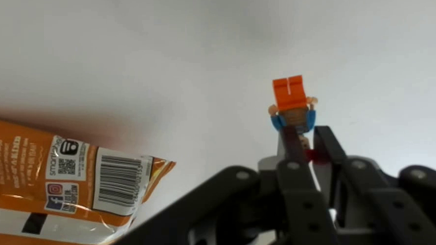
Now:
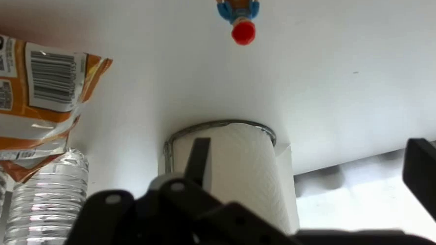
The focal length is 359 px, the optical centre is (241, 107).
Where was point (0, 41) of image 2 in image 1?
[75, 147]
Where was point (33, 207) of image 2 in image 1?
out of view
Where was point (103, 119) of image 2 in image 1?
hidden
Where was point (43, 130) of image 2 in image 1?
[103, 235]
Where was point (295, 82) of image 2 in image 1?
hidden
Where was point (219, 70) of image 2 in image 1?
hidden
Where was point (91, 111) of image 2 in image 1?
[141, 210]
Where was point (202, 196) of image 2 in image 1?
on the gripper
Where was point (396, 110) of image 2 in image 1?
out of view
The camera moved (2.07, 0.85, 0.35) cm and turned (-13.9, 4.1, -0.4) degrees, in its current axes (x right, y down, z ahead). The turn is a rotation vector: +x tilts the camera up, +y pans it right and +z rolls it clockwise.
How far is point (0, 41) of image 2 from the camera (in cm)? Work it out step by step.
In image 1: (75, 147)
Lens distortion: small
With the camera's turn undone = (75, 147) rotated by (13.9, -4.1, 0.4) degrees = (42, 58)
Shift in x = 42 - 0 = 42 px
Pixels from centre = 42 - 241 = -199 px
Depth = (focal length * move right - pixels from centre * move ahead) / shift = (359 * 2.07 - (-199) * 0.35) / 42 = (743.13 - (-69.65)) / 42 = 812.78 / 42 = 19.4 cm
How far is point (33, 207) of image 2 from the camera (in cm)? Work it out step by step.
In image 1: out of view, so can't triangulate
Estimated depth: about 29.9 cm
